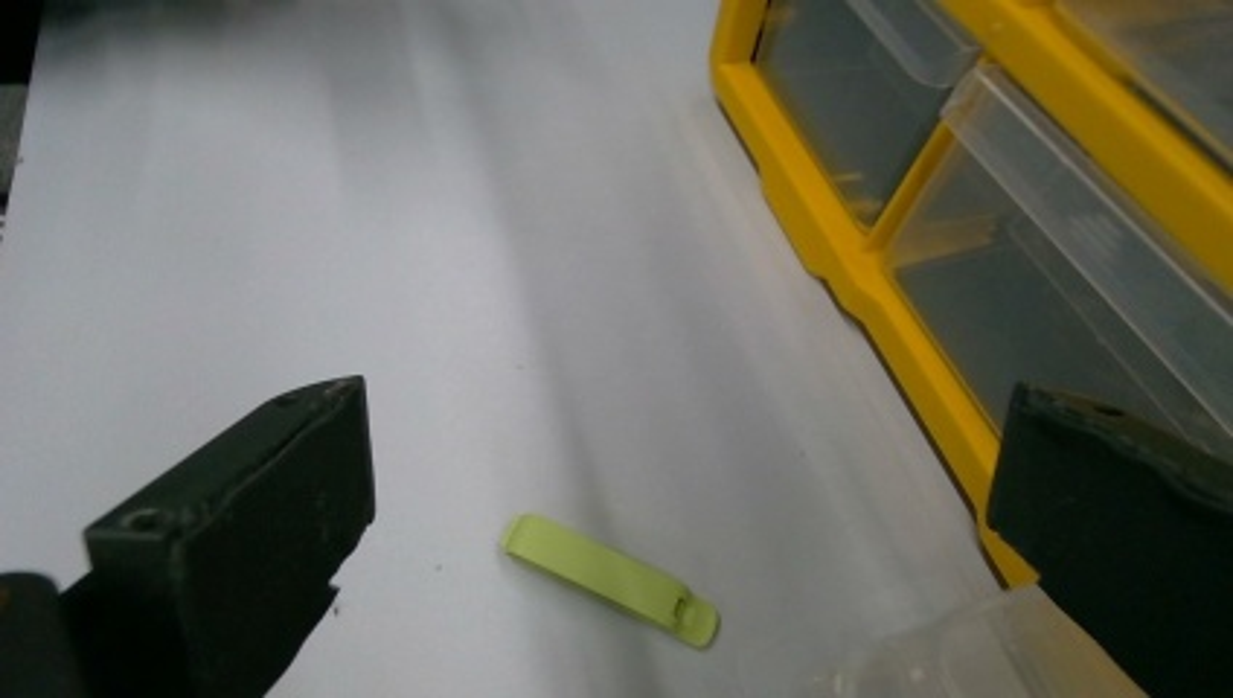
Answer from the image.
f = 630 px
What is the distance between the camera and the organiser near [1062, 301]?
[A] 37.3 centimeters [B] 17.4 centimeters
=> [B] 17.4 centimeters
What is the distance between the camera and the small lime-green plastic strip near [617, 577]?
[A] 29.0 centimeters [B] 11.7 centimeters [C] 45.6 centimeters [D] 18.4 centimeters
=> [D] 18.4 centimeters
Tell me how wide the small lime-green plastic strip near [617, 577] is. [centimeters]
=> 1.4 centimeters.
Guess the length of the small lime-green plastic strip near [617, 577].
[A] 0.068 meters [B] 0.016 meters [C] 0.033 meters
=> [A] 0.068 meters
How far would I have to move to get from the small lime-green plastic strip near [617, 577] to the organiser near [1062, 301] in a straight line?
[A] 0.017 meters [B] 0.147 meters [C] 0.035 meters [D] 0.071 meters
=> [B] 0.147 meters
